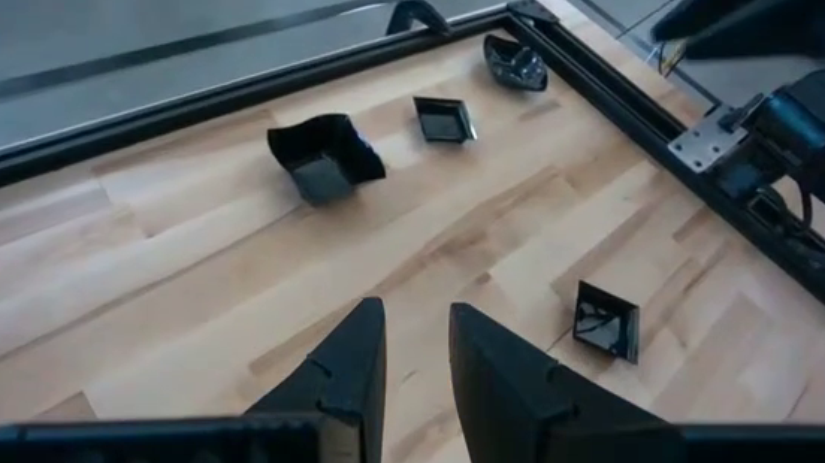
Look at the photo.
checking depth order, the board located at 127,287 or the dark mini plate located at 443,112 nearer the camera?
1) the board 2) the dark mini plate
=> 1)
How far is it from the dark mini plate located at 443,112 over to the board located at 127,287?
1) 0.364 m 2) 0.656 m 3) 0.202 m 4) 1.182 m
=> 1)
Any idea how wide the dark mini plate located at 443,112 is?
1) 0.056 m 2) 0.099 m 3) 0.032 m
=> 1)
